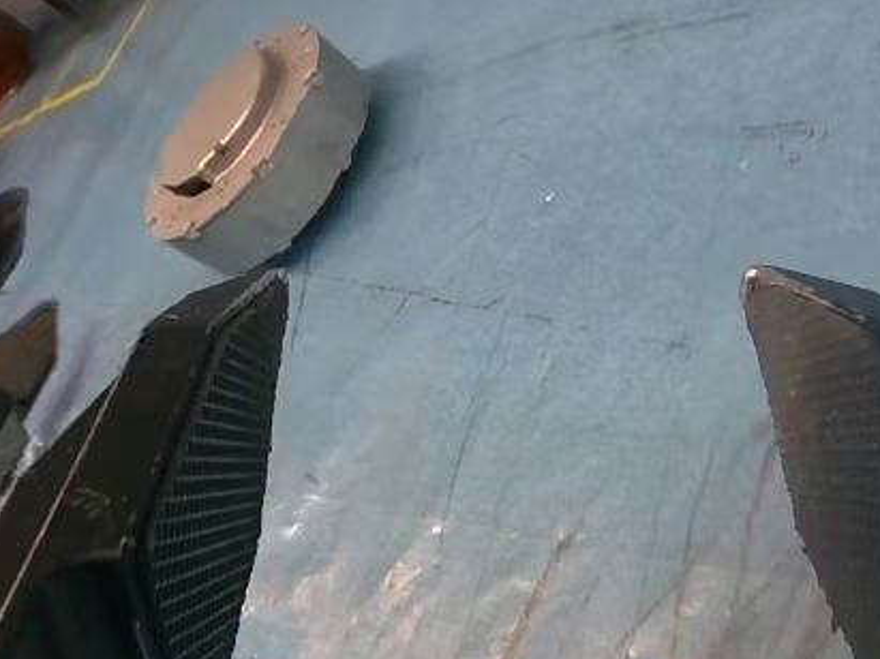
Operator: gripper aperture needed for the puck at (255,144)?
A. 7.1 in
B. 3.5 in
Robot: B
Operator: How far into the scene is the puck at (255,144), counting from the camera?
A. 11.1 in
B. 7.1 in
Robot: A
